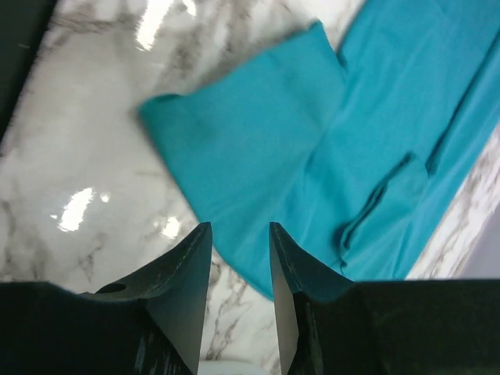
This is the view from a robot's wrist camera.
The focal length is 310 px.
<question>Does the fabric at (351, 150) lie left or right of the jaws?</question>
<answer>Right.</answer>
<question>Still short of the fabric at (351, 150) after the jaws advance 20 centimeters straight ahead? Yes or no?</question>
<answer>No.</answer>
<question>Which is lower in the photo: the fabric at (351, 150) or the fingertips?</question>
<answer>The fingertips.</answer>
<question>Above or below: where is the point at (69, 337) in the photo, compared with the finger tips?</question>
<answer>Below.</answer>
